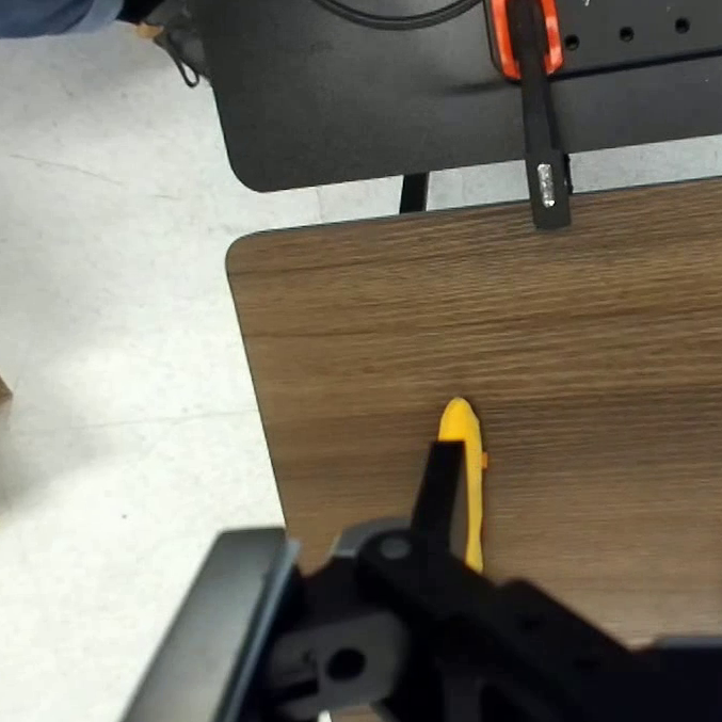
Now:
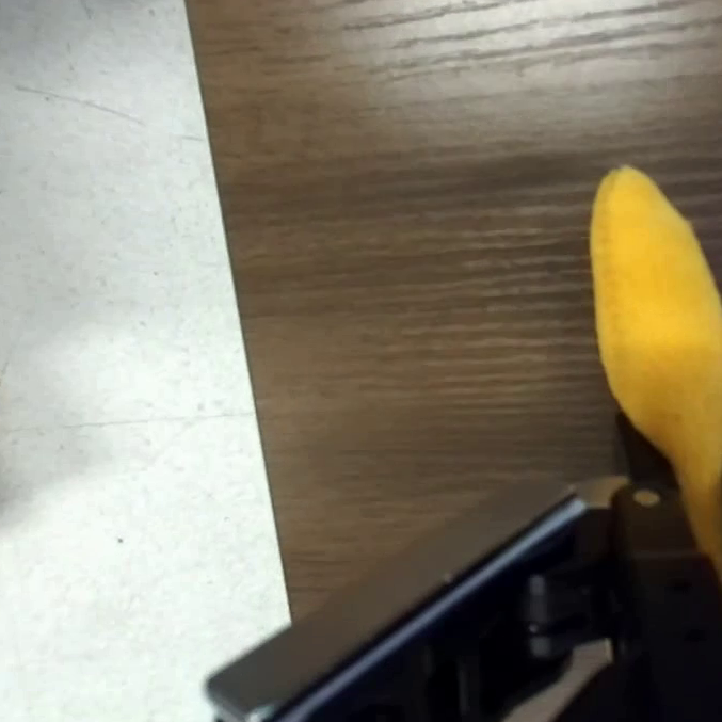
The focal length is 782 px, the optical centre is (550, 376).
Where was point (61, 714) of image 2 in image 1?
[84, 653]
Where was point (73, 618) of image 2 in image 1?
[88, 578]
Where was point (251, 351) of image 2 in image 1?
[284, 490]
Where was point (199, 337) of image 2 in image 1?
[181, 354]
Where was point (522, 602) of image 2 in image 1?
on the gripper
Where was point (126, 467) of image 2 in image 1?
[126, 458]
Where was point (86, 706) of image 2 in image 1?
[105, 646]
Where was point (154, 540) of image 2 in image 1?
[153, 514]
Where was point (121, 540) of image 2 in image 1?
[125, 515]
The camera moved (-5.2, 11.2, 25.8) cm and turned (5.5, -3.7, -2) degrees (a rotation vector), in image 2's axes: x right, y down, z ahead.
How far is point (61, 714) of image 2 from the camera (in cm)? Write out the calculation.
In image 1: (84, 653)
Lens distortion: small
Corrected for the turn = (84, 653) rotated by (-5.5, 3.7, 2) degrees = (123, 713)
Shift in x = 123 - 61 = 62 px
Pixels from centre = 123 - 550 = -427 px
Depth = (focal length * move right - pixels from centre * move ahead) / shift = (782 * (-5.2) - (-427) * 25.8) / 62 = (-4066.4 - (-11016.6)) / 62 = 6950.2 / 62 = 112.1 cm
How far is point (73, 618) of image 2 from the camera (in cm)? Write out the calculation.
In image 1: (88, 578)
Lens distortion: small
Corrected for the turn = (88, 578) rotated by (-5.5, 3.7, 2) degrees = (134, 636)
Shift in x = 134 - 73 = 61 px
Pixels from centre = 134 - 550 = -416 px
Depth = (focal length * move right - pixels from centre * move ahead) / shift = (782 * (-5.2) - (-416) * 25.8) / 61 = (-4066.4 - (-10732.8)) / 61 = 6666.4 / 61 = 109.3 cm
